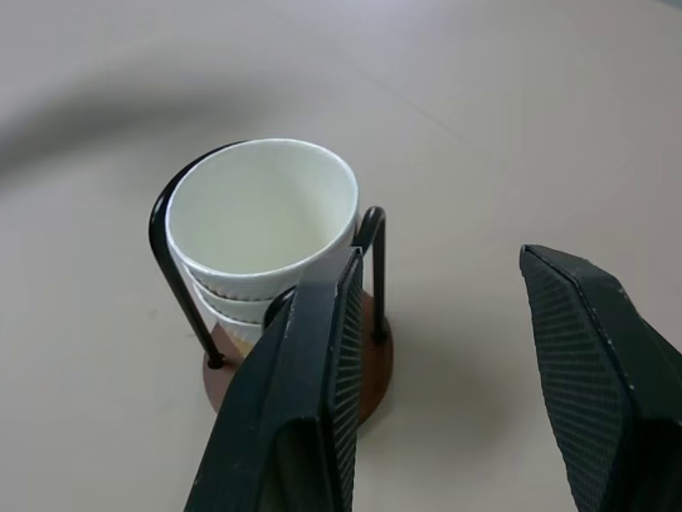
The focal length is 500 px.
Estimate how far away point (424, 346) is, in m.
0.275
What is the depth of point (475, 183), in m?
0.373
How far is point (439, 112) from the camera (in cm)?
43.2
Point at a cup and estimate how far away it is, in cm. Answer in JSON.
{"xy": [264, 206], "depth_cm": 23.1}
